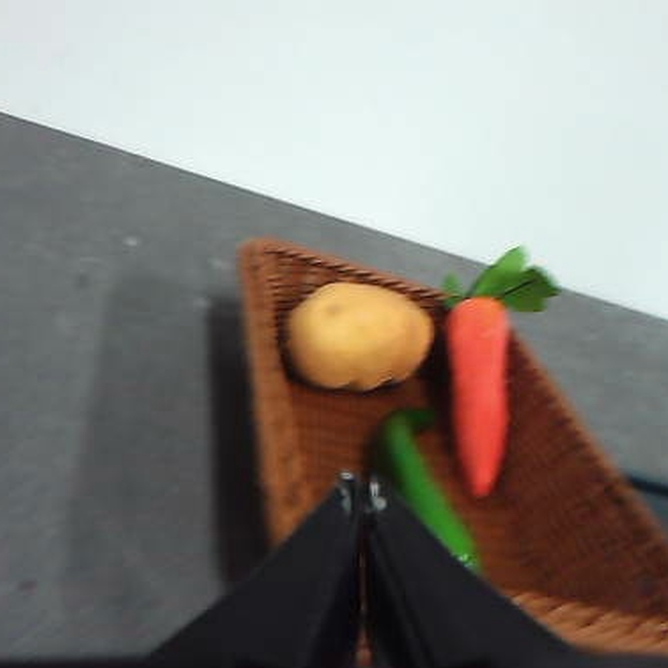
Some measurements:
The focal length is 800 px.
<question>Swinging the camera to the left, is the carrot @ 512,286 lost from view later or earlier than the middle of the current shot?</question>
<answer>Earlier.</answer>
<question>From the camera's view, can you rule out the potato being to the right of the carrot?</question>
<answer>Yes.</answer>
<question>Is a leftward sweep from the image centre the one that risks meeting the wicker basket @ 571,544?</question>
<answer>No.</answer>
